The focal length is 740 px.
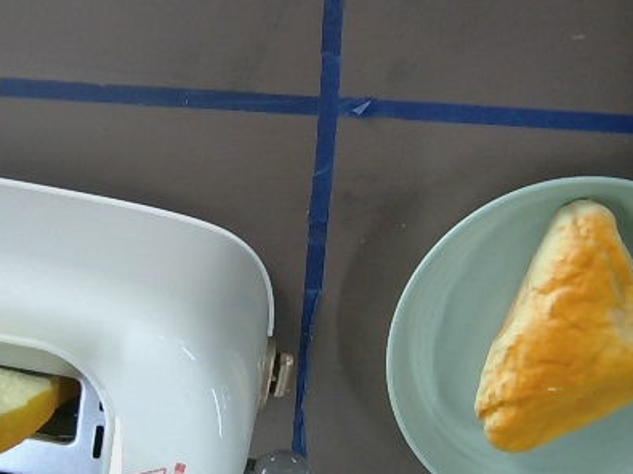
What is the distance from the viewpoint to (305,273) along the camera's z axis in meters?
0.411

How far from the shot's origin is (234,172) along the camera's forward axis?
39.8 cm

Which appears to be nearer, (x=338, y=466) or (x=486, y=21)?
(x=486, y=21)

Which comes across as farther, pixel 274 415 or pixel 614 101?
pixel 274 415

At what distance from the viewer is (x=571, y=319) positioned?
0.370 metres

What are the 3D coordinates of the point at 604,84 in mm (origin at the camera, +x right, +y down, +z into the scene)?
(150, -79, 391)

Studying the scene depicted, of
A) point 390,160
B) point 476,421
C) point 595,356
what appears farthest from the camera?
point 476,421

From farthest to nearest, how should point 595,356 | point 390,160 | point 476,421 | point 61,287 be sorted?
point 476,421 > point 390,160 > point 595,356 > point 61,287

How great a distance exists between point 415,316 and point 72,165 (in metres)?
0.202

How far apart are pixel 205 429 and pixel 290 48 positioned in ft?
0.688

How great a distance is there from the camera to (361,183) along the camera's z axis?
401 mm

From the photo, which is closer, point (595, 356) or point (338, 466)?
point (595, 356)

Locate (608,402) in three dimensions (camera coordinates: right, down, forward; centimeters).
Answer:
(15.4, 8.8, 39.1)

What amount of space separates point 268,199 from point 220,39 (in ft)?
0.283

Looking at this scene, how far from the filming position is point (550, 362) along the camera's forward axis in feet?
1.229

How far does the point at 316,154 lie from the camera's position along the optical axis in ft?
1.303

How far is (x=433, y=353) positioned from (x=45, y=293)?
0.233 metres

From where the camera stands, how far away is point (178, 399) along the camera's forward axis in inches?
10.00

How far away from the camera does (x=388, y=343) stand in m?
0.392

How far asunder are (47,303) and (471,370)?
0.255 m

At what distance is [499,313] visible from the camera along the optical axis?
41.5 cm

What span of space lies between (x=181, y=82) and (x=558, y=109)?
0.197 m

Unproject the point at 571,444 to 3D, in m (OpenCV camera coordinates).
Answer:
(0.148, 0.121, 0.430)
